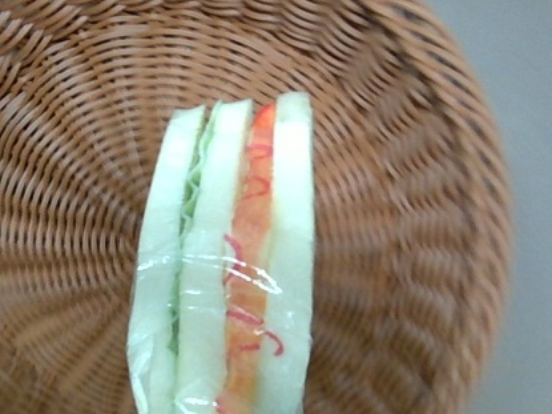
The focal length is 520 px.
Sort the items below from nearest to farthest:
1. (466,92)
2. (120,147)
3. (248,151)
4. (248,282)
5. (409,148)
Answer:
(248,282) < (248,151) < (466,92) < (409,148) < (120,147)

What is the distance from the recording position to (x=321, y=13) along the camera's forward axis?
0.728 feet

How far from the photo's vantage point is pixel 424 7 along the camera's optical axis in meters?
0.20

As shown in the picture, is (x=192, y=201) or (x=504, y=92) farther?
(x=504, y=92)

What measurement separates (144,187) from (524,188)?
0.19m

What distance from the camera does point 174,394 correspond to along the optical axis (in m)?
0.12

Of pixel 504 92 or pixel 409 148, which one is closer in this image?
pixel 409 148

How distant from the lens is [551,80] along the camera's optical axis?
0.858 ft

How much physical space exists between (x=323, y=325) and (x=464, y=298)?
0.237 ft

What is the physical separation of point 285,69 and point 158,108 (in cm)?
6.3

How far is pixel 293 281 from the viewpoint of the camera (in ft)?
0.46

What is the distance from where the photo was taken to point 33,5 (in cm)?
22.7

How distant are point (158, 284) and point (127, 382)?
5.95 inches

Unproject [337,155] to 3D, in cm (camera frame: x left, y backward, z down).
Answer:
(-2.9, -25.0, -2.4)

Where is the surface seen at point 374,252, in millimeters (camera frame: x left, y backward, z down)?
(-48, -255, 23)

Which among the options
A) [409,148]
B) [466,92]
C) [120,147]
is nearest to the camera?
[466,92]

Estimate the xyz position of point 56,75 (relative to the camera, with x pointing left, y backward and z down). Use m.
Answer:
(0.106, -0.249, -0.063)

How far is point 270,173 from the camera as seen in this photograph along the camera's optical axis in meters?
0.16

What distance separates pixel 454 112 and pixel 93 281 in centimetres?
18.8

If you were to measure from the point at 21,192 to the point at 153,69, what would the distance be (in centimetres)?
9.0

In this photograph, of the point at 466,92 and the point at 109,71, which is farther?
the point at 109,71

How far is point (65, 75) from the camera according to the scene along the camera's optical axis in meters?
0.25

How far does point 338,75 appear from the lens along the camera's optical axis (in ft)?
0.80
